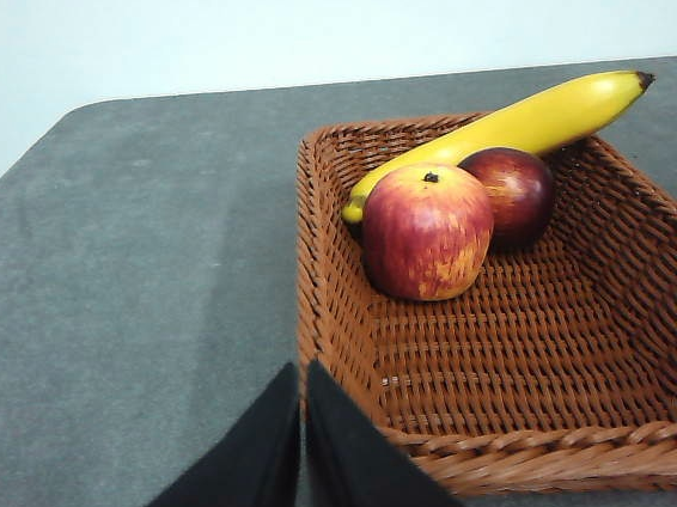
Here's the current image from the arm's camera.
The span of the apple at (428, 219) from edge to edge is 3 inches.
Of the wicker basket and the banana, the lower depth value goes to the wicker basket.
